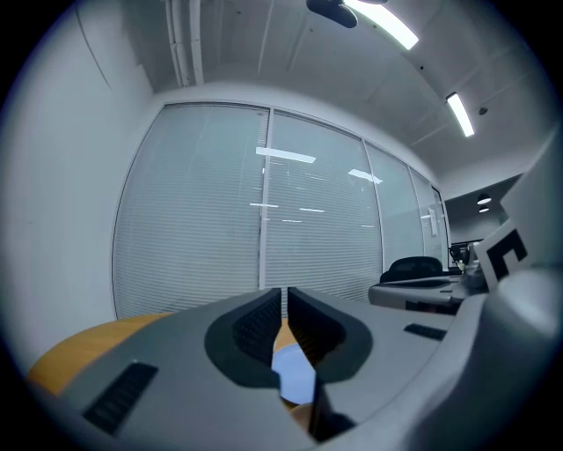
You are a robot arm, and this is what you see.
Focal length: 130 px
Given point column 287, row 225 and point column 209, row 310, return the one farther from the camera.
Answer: point column 287, row 225
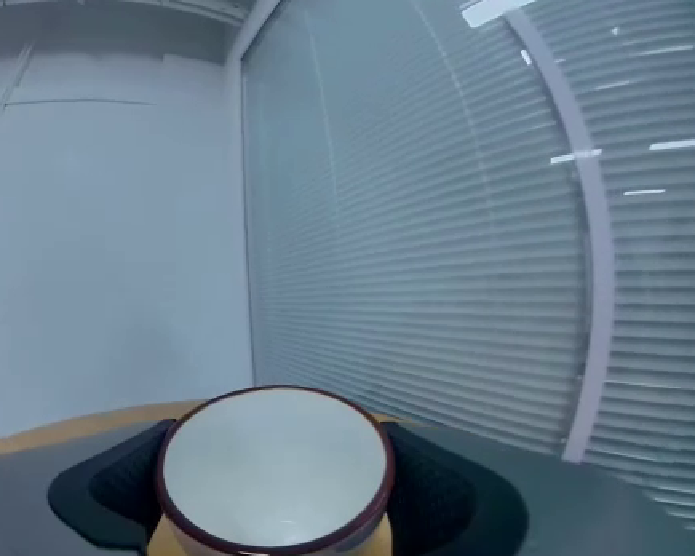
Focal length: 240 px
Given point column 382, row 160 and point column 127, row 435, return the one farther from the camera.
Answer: point column 382, row 160
